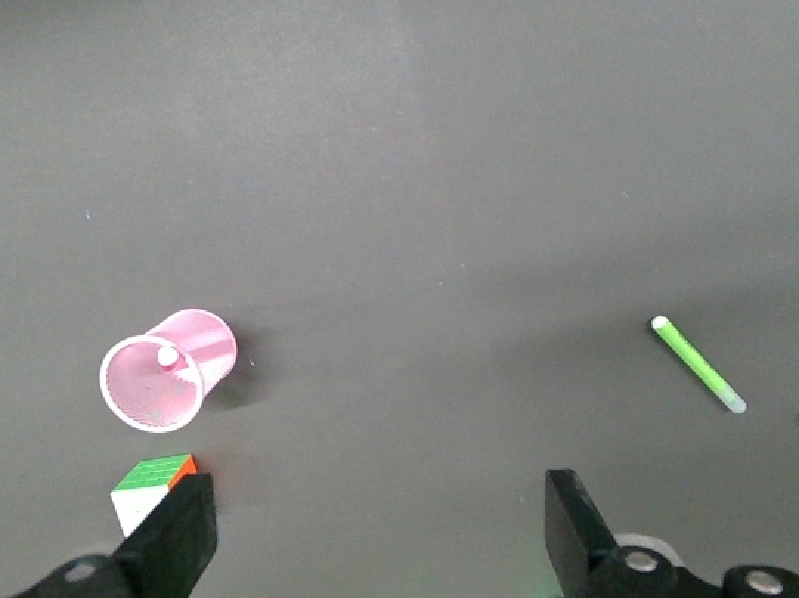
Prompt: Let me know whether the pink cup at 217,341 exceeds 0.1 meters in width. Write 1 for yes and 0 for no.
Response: 0

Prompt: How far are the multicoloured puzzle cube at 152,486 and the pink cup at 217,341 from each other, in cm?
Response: 16.0 centimeters

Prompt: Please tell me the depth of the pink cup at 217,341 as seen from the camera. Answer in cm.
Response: The camera is 55.3 centimeters from the pink cup at 217,341.

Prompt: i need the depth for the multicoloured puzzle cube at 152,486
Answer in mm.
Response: It's about 562 millimeters away.

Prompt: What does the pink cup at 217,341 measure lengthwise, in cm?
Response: Estimated 12.5 centimeters.

